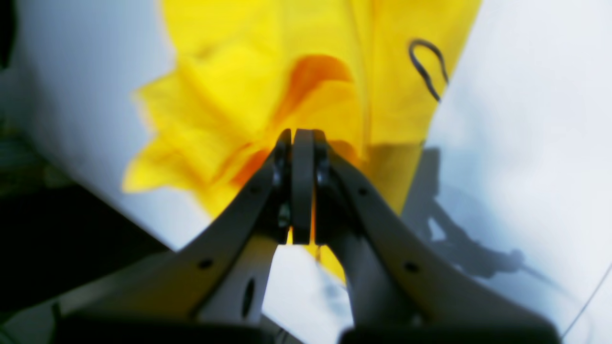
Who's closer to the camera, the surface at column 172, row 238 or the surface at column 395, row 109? surface at column 395, row 109
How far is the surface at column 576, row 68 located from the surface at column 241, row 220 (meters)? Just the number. 0.186
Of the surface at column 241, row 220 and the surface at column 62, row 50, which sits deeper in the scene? surface at column 62, row 50
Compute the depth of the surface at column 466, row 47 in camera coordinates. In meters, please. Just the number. 0.156
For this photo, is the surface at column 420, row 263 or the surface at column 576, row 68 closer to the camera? surface at column 420, row 263
